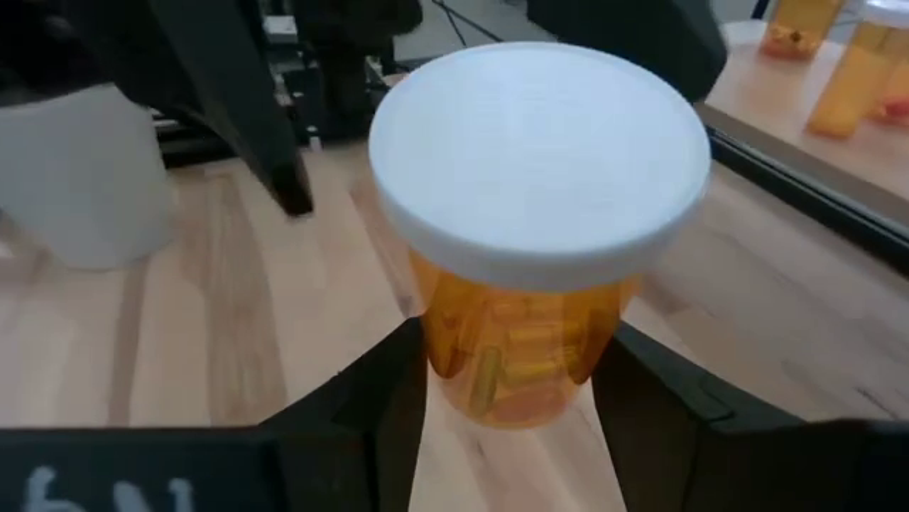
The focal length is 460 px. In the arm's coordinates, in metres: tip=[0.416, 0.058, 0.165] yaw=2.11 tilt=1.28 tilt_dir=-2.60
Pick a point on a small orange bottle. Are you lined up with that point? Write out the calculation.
Small orange bottle: at (875, 51)
Where the gripper would land if lowered vertically: (502, 334)
Error right in the picture ~ 0.193 m
Error up in the picture ~ 0.159 m
Picture right, in the arm's axes = (cos(yaw), sin(yaw)) = (cos(2.11), sin(2.11)) = (-0.513, 0.858)
Picture up, in the arm's axes = (-sin(yaw), cos(yaw)) = (-0.858, -0.513)
Move = error right * picture right + error up * picture up = 0.193 * (-0.513, 0.858) + 0.159 * (-0.858, -0.513) = (-0.235, 0.084) m
Goal = tip + move = (0.416, 0.058) + (-0.235, 0.084) = (0.181, 0.142) m
Length of the move = sqrt((-0.235)**2 + 0.084**2) = 0.250 m
Lined up (within 0.02 m)? 0.250 >= 0.02, so no
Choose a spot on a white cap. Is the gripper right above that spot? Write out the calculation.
White cap: at (541, 148)
Where the gripper would land if lowered vertically: (502, 334)
Error right in the picture ~ 0.002 m
Error up in the picture ~ -0.019 m, ignoring height (the point only appears above the landing spot because of the viewpoint)
Picture right, in the arm's axes = (cos(yaw), sin(yaw)) = (cos(2.11), sin(2.11)) = (-0.513, 0.858)
Picture up, in the arm's axes = (-sin(yaw), cos(yaw)) = (-0.858, -0.513)
Move = error right * picture right + error up * picture up = 0.002 * (-0.513, 0.858) + (-0.019) * (-0.858, -0.513) = (0.015, 0.011) m
Goal = tip + move = (0.416, 0.058) + (0.015, 0.011) = (0.431, 0.069) m
Length of the move = sqrt(0.015**2 + 0.011**2) = 0.019 m
Lined up (within 0.02 m)? 0.019 < 0.02, so yes
